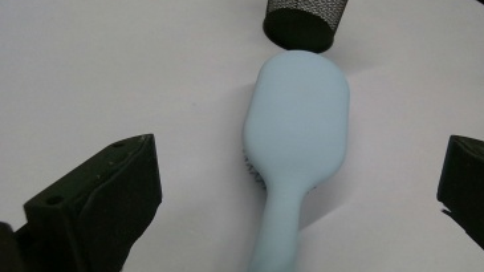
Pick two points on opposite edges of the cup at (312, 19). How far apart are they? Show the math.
Physical span ≈ 8.0 cm
Edges: (264, 19), (340, 19)
Apparent span = 340 − 264 = 76 px
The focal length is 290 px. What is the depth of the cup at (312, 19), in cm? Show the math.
Distance from the camera = focal length × physical span / apparent span = 290 × 8.0 / 76 = 30.5 cm
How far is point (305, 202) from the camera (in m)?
0.204
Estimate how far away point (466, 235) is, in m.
0.213
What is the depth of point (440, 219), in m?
0.217
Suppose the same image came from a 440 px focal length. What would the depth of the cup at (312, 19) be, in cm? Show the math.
Distance from the camera = focal length × physical span / apparent span = 440 × 8.0 / 76 = 46.3 cm
